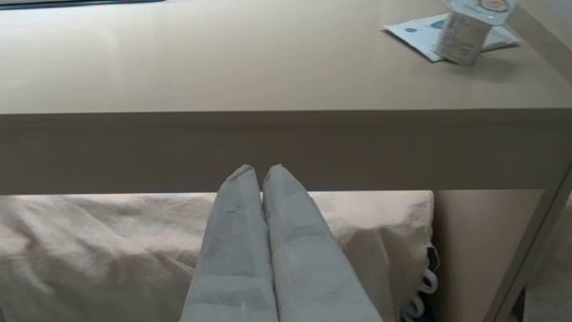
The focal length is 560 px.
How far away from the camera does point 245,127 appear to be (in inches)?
21.46

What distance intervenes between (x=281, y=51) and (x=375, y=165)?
17.1 centimetres

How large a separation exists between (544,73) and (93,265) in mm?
636

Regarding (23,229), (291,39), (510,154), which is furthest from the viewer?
(23,229)

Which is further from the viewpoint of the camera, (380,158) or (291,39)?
(291,39)

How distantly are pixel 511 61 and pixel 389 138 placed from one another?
18.7 centimetres

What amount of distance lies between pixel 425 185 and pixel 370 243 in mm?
235

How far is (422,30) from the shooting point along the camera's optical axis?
703mm

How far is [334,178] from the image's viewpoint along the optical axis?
595 millimetres

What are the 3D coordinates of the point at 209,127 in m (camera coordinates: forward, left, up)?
(0.540, 0.075, 0.032)

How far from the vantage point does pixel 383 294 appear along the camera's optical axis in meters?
0.835

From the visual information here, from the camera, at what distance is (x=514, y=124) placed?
58.4 centimetres

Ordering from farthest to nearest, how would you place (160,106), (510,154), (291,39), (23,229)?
(23,229) > (291,39) > (510,154) > (160,106)

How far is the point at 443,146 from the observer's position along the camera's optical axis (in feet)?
1.928

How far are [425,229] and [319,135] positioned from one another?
1.253ft

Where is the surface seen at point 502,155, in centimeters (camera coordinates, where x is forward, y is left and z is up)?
(60.5, -21.7, 0.3)

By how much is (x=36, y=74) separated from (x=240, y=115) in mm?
230

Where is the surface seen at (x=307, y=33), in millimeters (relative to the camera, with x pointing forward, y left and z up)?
(695, -23, 150)

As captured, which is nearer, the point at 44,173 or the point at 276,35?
the point at 44,173

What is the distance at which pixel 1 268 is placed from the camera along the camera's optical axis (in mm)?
782

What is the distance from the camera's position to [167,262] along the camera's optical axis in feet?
2.682

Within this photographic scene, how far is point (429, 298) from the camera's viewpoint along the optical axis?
2.967ft

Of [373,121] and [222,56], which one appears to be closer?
[373,121]
